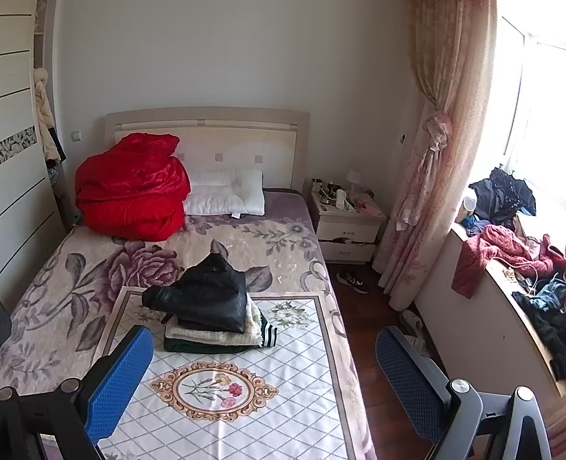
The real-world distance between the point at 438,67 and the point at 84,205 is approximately 2.04m.
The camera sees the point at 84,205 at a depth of 1.11m.
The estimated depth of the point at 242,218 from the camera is 1.54m.
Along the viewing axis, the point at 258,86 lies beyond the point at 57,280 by 0.68m.
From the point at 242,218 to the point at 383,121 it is 1.28m.
